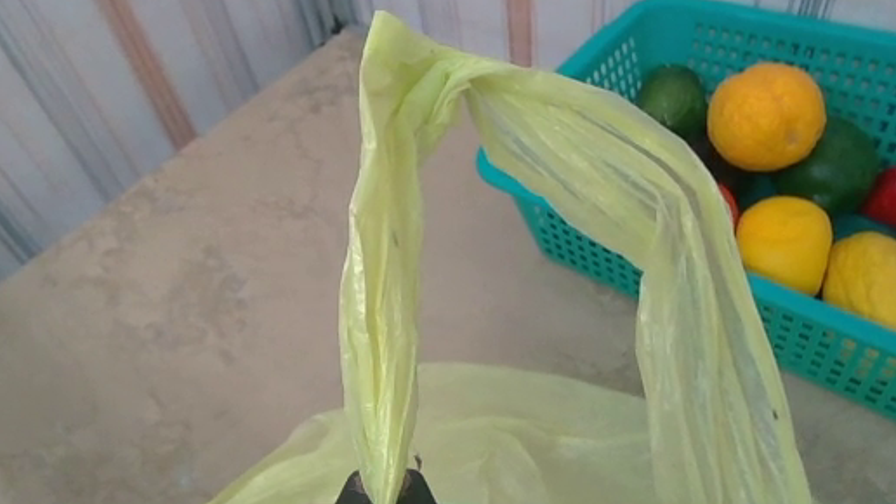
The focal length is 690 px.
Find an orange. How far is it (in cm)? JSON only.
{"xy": [766, 119], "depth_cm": 44.8}
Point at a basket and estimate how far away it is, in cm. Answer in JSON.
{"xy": [877, 79], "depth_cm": 48.5}
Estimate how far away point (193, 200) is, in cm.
69.8
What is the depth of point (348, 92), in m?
0.766
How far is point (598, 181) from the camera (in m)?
0.104
